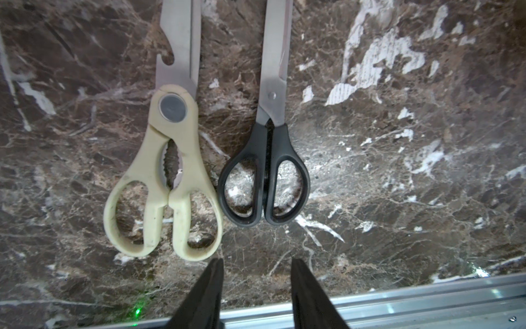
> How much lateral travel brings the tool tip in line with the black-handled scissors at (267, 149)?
About 7mm to the right.
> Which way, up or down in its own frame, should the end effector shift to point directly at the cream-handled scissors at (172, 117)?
Move up.
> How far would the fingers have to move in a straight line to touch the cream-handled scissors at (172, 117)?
90mm, roughly.
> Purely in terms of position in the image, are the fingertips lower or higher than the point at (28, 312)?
In the image, the fingertips appear higher than the point at (28, 312).
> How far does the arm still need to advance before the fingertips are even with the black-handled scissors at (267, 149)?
Roughly 53mm ahead of the tips.
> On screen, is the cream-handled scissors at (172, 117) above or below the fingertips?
In the shot, the cream-handled scissors at (172, 117) is above the fingertips.
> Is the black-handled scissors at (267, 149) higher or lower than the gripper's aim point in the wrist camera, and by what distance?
Moving 40mm up aligns it.
